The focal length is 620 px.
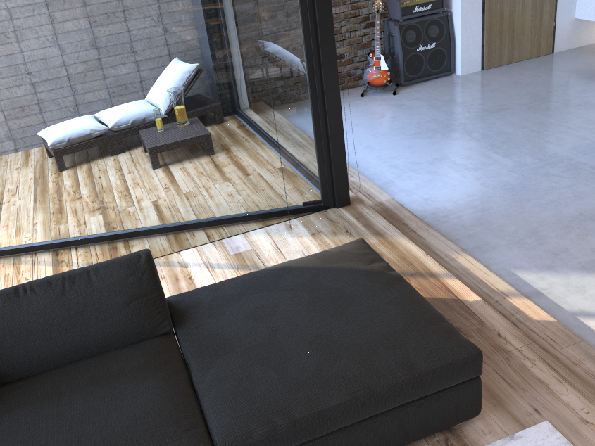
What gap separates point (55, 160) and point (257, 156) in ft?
4.18

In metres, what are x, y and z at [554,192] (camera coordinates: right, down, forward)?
(1.80, -0.21, 4.42)

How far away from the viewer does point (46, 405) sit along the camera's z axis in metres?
2.22

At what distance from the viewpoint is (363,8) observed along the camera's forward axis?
6.94 m

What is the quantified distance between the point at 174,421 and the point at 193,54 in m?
2.31

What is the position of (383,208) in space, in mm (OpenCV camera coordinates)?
(589, -99, 4299)

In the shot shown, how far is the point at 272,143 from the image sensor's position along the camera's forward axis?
3973 millimetres

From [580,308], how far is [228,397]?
2.02 m

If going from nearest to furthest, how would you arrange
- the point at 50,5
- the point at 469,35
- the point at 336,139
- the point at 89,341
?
the point at 89,341, the point at 50,5, the point at 336,139, the point at 469,35

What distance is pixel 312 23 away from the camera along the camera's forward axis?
3621 mm

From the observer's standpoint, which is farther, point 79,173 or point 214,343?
point 79,173

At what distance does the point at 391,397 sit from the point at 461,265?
5.11 ft

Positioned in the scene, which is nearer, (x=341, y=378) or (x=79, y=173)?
(x=341, y=378)

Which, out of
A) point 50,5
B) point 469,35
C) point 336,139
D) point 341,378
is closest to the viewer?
point 341,378

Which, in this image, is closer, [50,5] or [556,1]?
[50,5]

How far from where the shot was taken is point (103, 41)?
142 inches

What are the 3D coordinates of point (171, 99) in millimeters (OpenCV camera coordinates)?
(-769, -753, 3795)

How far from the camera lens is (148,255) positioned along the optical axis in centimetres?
249

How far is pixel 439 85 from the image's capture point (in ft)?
22.9

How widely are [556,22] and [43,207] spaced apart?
6.15 m

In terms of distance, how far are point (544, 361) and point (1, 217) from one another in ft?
11.1

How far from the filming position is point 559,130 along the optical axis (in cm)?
540

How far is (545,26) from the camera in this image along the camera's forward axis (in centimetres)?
732
